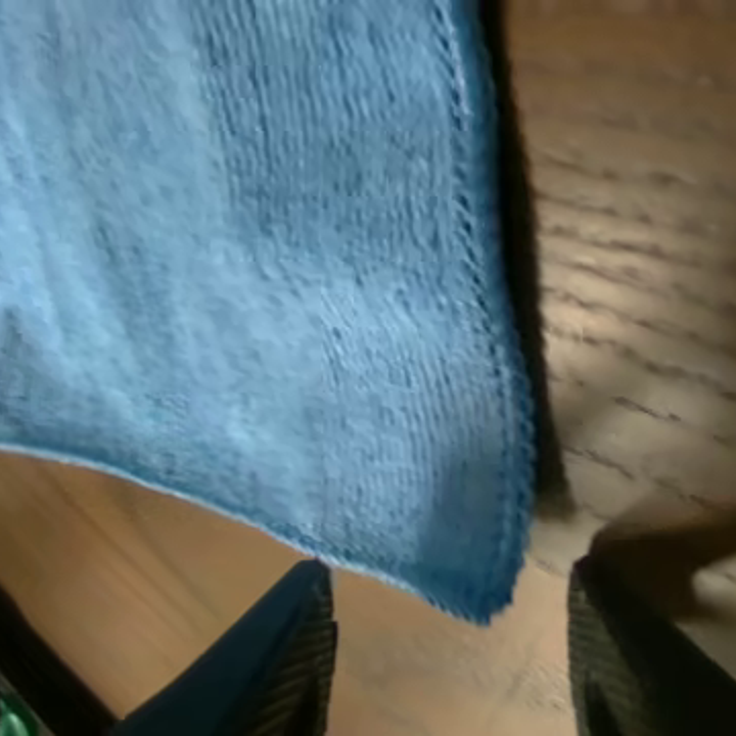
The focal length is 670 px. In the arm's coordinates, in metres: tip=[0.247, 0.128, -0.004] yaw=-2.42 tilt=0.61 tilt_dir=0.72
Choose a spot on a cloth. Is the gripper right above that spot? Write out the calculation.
Cloth: at (150, 242)
Where the gripper would land: (481, 569)
Gap right in the image ≈ -0.079 m
Gap up in the image ≈ 0.039 m
Image right, in the arm's axes = (cos(yaw), sin(yaw)) = (cos(-2.42), sin(-2.42)) = (-0.751, -0.661)
Image up, in the arm's axes = (-sin(yaw), cos(yaw)) = (0.661, -0.751)
Move = gap right × image right + gap up × image up = -0.079 × (-0.751, -0.661) + 0.039 × (0.661, -0.751) = (0.085, 0.023) m
Goal = tip + move = (0.247, 0.128) + (0.085, 0.023) = (0.332, 0.151) m
Length of the move = √(0.085² + 0.023²) = 0.088 m
Lined up (within 0.02 m)? 0.088 ≥ 0.02, so no
